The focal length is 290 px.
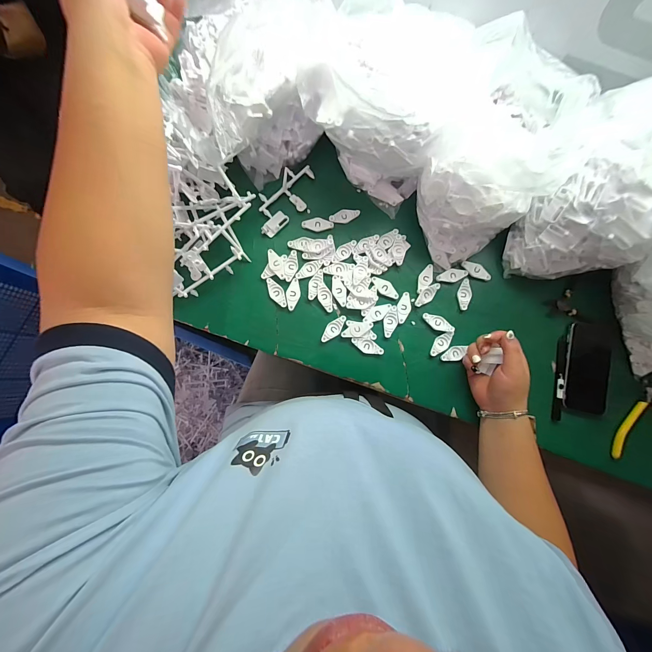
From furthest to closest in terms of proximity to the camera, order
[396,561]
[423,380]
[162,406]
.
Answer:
1. [423,380]
2. [162,406]
3. [396,561]

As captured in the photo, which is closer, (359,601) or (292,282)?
(359,601)

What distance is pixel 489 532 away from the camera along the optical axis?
0.237 m

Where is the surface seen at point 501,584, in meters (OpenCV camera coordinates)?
(0.125, 0.183, 0.208)

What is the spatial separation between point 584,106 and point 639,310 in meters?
0.306

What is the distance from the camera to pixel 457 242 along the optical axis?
48.3 centimetres

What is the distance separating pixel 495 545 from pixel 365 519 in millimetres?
103

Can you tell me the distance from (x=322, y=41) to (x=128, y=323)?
17.44 inches

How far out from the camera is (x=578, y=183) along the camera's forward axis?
0.407 meters

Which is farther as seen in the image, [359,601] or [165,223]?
[165,223]

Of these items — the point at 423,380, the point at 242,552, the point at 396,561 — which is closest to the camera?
the point at 242,552

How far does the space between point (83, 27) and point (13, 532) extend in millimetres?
350

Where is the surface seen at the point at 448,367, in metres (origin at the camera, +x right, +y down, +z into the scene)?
(0.204, 0.070, 0.490)

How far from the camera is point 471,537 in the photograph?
0.230 meters

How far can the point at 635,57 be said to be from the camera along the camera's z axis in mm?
437

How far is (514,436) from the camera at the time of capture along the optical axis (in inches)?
16.19

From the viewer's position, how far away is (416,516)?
0.776 feet

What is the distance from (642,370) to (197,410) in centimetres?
94.3

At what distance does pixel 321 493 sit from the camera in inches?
9.14

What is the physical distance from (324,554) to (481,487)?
0.527ft

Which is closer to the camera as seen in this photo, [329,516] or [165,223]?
[329,516]

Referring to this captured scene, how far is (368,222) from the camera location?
51.3cm

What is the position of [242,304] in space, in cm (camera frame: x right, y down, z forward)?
(-13.9, -3.6, 49.1)
